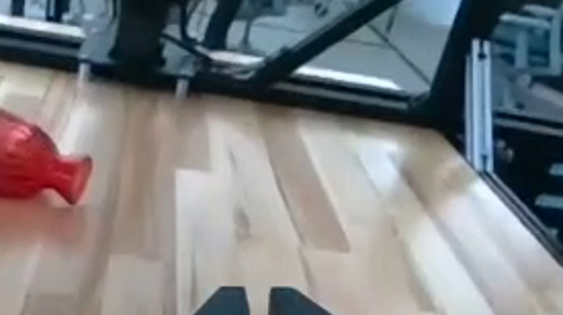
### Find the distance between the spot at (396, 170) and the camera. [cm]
About 67.2 cm

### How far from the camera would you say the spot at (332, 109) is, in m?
About 0.790 m

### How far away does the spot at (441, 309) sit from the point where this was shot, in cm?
About 45.6 cm

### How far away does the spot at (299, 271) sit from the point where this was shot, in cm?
About 45.8 cm

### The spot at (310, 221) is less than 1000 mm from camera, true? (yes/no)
Yes

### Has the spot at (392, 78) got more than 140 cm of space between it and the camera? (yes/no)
No

